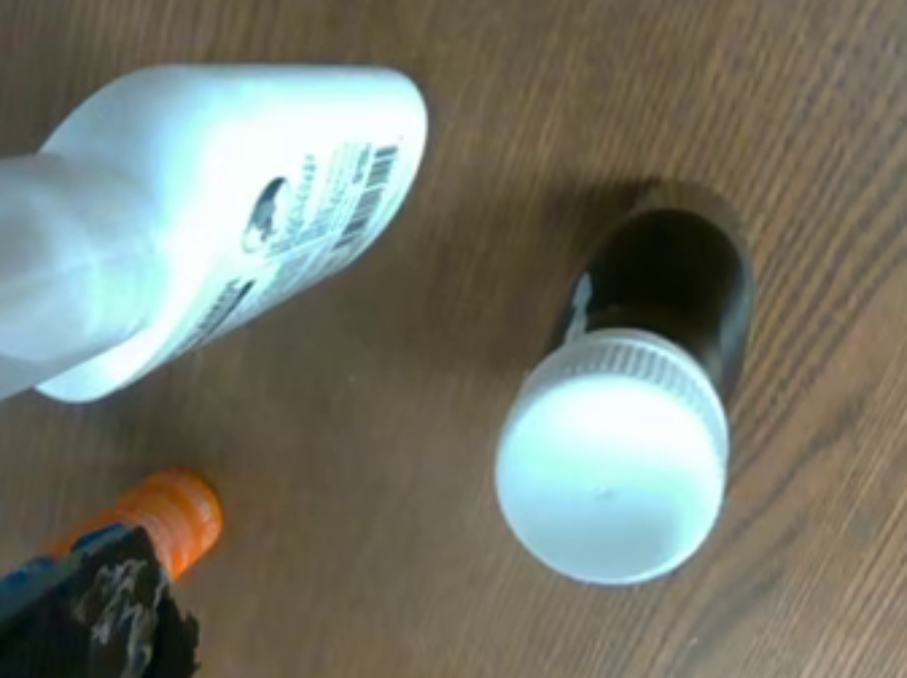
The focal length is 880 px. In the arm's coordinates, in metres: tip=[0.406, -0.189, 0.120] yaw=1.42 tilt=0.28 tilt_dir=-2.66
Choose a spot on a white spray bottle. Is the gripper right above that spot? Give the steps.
White spray bottle: pixel (106, 256)
Going straight down, the gripper lands at: (602, 509)
Error right in the picture ≈ -0.069 m
Error up in the picture ≈ 0.029 m
Picture right, in the arm's axes = (cos(yaw), sin(yaw)) = (cos(1.42), sin(1.42)) = (0.150, 0.989)
Picture up, in the arm's axes = (-sin(yaw), cos(yaw)) = (-0.989, 0.150)
Move = error right · picture right + error up · picture up = -0.069 · (0.150, 0.989) + 0.029 · (-0.989, 0.150) = (-0.039, -0.064) m
Goal = tip + move = (0.406, -0.189) + (-0.039, -0.064) = (0.367, -0.253) m
Distance to move = √((-0.039)² + (-0.064)²) = 0.075 m
Lined up (within 0.02 m)? 0.075 ≥ 0.02, so no
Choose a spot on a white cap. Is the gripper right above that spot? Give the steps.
White cap: pixel (631, 421)
Going straight down, the gripper lands at: (602, 509)
Error right in the picture ≈ 0.003 m
Error up in the picture ≈ 0.012 m
Picture right, in the arm's axes = (cos(yaw), sin(yaw)) = (cos(1.42), sin(1.42)) = (0.150, 0.989)
Picture up, in the arm's axes = (-sin(yaw), cos(yaw)) = (-0.989, 0.150)
Move = error right · picture right + error up · picture up = 0.003 · (0.150, 0.989) + 0.012 · (-0.989, 0.150) = (-0.011, 0.005) m
Goal = tip + move = (0.406, -0.189) + (-0.011, 0.005) = (0.395, -0.184) m
Distance to move = √((-0.011)² + 0.005²) = 0.012 m
Lined up (within 0.02 m)? 0.012 < 0.02, so yes
